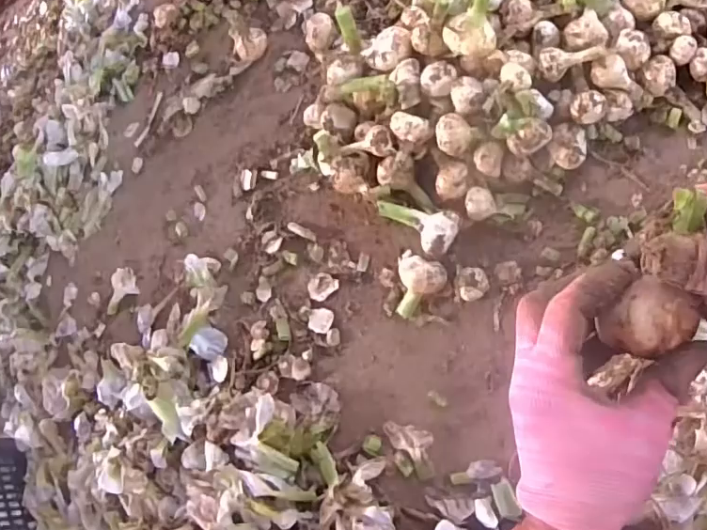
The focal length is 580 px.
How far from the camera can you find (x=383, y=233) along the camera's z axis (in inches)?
31.16

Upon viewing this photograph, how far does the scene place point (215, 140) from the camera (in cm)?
95.3

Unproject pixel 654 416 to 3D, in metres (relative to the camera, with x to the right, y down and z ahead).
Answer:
(0.132, 0.071, 0.229)

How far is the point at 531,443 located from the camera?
244 mm

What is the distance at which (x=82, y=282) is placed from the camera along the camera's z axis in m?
1.01

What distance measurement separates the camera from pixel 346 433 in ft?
2.47

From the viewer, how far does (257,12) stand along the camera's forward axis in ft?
3.21

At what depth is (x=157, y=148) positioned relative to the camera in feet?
3.28

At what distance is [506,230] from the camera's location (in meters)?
0.70

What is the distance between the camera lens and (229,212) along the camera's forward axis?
905 mm

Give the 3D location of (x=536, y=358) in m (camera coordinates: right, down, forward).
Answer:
(0.083, 0.044, 0.254)

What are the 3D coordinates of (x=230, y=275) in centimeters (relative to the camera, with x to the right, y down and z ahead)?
(-19.0, 1.7, 87.2)
